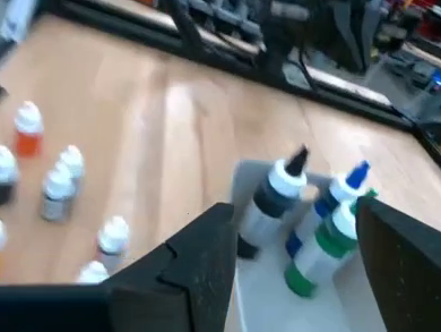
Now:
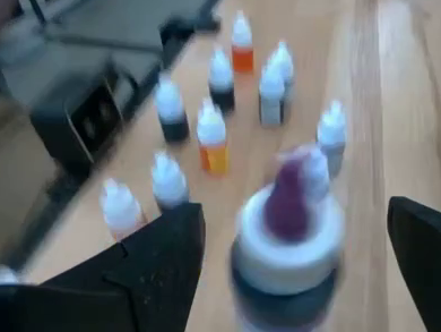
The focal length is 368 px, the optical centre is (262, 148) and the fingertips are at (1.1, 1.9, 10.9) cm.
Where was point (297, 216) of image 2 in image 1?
out of view
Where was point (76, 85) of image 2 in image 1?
out of view
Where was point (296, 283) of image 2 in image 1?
out of view
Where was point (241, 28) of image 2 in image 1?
[29, 113]
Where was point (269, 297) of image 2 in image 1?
out of view
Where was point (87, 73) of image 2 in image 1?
out of view
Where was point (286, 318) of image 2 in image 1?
out of view
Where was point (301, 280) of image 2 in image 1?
out of view
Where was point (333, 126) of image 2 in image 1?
[116, 237]
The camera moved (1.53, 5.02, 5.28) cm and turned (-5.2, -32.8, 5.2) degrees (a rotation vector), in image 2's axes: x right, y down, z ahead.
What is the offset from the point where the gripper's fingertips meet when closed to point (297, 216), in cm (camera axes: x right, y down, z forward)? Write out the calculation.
Match in image 1: out of view, so can't triangulate
Depth ≈ 8.5 cm
Right of the camera = (x - centre x) · depth / focal length = (297 - 262) · 8.5 / 368 = 0.8 cm
Down from the camera = (y - centre y) · depth / focal length = (216 - 148) · 8.5 / 368 = 1.6 cm
Offset = (right, down, depth) - fingertips = (0.8, 1.6, 8.5) - (1.1, 1.9, 10.9) = (-0.3, -0.3, -2.4) cm
Between the fingers? maybe
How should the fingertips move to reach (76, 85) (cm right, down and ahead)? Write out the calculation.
Match in image 1: out of view, so can't triangulate
Depth ≈ 22.1 cm
Right of the camera = (x - centre x) · depth / focal length = (76 - 262) · 22.1 / 368 = -11.2 cm
Down from the camera = (y - centre y) · depth / focal length = (85 - 148) · 22.1 / 368 = -3.8 cm
Offset = (right, down, depth) - fingertips = (-11.2, -3.8, 22.1) - (1.1, 1.9, 10.9) = (-12.3, -5.7, 11.2) cm
Between the fingers? no
